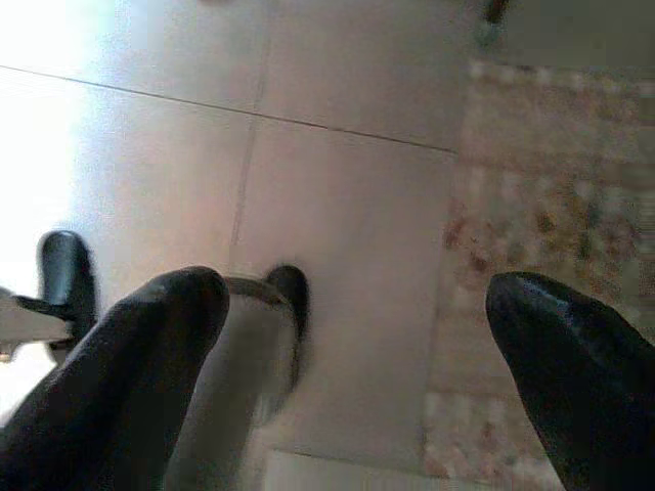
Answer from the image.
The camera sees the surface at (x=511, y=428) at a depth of 61.9 cm.
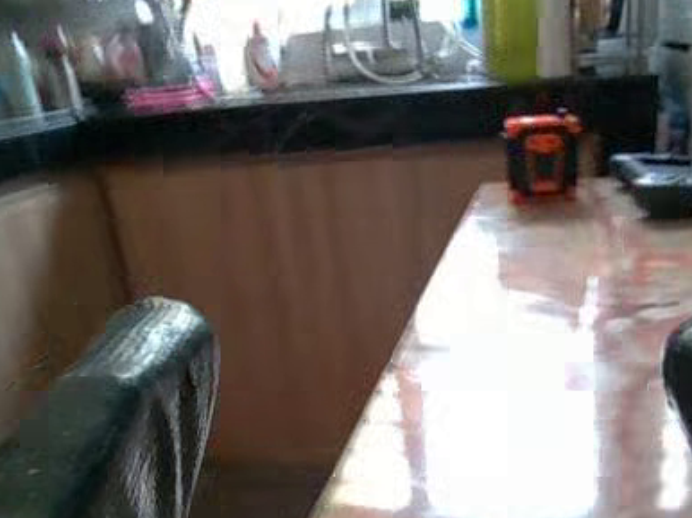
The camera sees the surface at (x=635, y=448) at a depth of 30.5 cm.
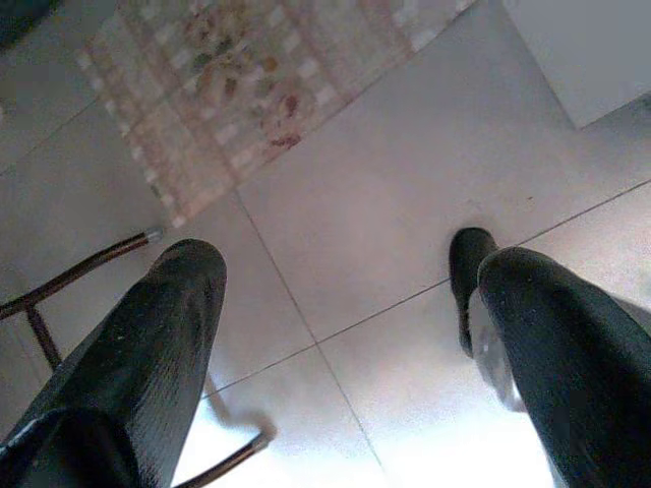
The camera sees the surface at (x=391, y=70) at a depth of 62.2 cm.
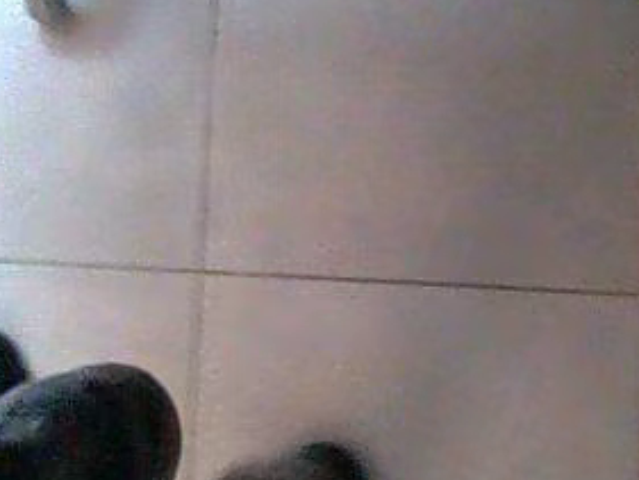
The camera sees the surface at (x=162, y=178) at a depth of 63.1 cm.
